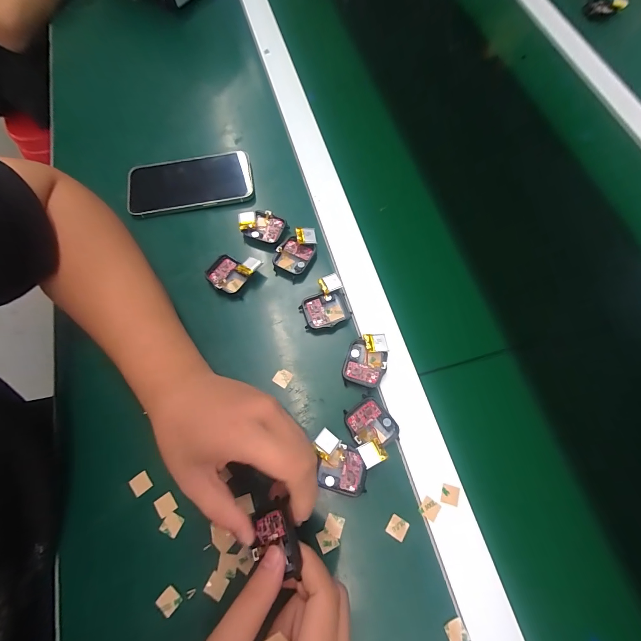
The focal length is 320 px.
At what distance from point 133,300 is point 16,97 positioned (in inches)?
37.88

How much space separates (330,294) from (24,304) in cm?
28.4

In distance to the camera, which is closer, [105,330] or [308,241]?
[105,330]

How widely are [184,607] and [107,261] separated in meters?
0.289

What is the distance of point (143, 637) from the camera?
0.809ft

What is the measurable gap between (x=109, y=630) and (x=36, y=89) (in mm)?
1090

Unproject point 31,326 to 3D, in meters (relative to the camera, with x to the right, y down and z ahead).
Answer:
(-0.273, 0.005, 0.307)

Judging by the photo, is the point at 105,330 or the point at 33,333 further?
the point at 33,333

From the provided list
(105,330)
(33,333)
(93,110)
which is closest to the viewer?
(105,330)

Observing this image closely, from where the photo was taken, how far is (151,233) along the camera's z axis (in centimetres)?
38.0

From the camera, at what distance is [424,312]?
886mm

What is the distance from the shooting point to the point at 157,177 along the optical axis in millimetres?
390

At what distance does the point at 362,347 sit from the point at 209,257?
195 millimetres

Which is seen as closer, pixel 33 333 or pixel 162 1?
pixel 33 333

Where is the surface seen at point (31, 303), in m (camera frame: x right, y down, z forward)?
(-0.267, -0.016, 0.300)

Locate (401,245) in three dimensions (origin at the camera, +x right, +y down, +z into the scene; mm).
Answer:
(213, -198, 855)

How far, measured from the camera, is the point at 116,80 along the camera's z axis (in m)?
0.537

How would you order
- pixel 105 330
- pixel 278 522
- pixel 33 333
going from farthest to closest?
pixel 33 333, pixel 105 330, pixel 278 522

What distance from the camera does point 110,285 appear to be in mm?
279

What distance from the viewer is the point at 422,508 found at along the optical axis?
0.895 feet

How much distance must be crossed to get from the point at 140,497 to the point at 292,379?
0.164 meters

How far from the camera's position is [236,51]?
0.545 m

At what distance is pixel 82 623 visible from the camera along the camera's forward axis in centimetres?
24.9
